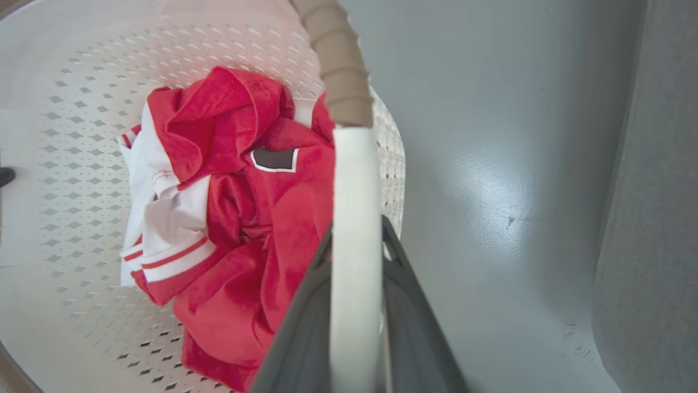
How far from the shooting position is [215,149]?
20.6 cm

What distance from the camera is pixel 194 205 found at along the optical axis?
204 millimetres

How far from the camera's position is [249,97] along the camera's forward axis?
195 mm

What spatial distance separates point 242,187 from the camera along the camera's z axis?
205mm

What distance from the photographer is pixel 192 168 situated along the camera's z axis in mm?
202

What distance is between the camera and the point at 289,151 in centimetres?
19.1
